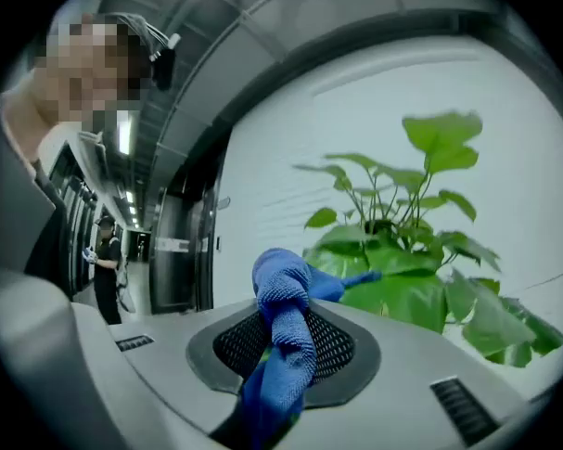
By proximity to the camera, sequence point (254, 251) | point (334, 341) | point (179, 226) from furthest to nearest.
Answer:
point (179, 226), point (254, 251), point (334, 341)

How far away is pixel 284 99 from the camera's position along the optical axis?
4.292 feet

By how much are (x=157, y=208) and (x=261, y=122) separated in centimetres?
276.7

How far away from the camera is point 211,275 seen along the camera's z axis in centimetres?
157.9

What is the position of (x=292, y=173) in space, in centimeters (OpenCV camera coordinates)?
(8.3, -38.8, 102.9)

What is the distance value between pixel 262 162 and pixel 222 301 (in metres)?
1.518

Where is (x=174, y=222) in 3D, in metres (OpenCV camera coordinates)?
(-2.368, -0.069, 2.720)

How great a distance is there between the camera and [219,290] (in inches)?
56.82

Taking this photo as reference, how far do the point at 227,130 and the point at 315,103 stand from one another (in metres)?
1.777

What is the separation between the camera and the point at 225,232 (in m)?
1.490

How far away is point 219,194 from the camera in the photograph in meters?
1.759

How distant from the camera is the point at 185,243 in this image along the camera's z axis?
9.291 ft

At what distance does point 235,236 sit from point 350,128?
1.333 metres

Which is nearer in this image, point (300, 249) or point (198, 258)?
point (300, 249)

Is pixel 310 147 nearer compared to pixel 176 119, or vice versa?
pixel 310 147

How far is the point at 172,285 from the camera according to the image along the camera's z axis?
2497mm

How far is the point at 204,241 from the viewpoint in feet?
7.574

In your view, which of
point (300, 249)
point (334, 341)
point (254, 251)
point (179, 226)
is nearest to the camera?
point (334, 341)

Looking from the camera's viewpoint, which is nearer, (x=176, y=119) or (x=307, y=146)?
(x=307, y=146)

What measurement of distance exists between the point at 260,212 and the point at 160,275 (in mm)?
2866

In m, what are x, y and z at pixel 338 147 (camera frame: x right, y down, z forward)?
(0.370, -0.513, 0.824)

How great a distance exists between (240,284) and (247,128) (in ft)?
6.269

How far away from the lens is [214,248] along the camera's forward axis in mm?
1608
